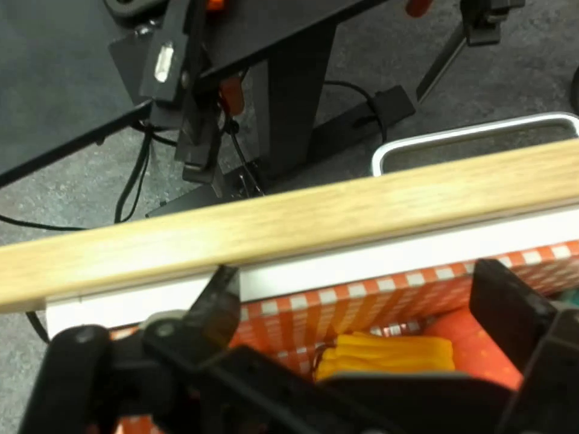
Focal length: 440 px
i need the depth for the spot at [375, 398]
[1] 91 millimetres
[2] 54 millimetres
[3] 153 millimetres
[1]
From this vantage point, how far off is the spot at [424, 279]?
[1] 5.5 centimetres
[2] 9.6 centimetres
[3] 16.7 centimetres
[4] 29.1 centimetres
[3]
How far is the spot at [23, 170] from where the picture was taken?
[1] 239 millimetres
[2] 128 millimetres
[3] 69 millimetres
[1]
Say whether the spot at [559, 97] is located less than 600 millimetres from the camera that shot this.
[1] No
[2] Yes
[1]
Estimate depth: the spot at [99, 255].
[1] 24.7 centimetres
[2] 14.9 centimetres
[2]
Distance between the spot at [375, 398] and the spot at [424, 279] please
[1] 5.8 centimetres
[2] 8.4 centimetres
[2]
